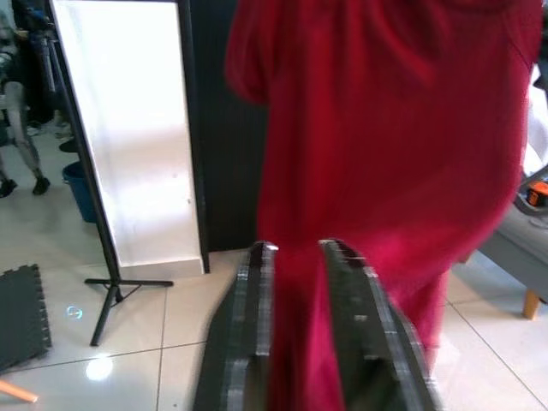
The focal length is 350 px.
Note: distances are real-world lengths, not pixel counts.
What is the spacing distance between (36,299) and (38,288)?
61 millimetres

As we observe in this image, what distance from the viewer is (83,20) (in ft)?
3.08

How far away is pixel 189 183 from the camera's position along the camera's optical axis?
1.18 m

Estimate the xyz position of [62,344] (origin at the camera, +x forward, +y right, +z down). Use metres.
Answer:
(1.016, -0.623, 0.418)

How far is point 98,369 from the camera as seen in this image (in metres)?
0.97

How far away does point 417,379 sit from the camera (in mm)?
63

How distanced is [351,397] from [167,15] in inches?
44.27

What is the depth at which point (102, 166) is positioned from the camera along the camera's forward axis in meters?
1.09

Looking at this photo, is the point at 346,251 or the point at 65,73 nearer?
the point at 346,251

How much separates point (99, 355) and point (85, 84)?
78.5 cm

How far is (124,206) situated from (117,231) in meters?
0.09

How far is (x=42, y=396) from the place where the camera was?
2.971 feet

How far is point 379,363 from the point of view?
68 mm

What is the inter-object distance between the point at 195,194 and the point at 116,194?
0.25 m

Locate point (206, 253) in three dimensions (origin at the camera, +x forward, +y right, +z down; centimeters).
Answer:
(126.0, -24.4, 18.2)

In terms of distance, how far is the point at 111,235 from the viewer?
3.847 feet

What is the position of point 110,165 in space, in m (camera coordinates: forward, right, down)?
(1.097, -0.516, -0.118)

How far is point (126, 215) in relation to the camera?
116.4 centimetres

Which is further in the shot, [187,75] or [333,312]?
[187,75]
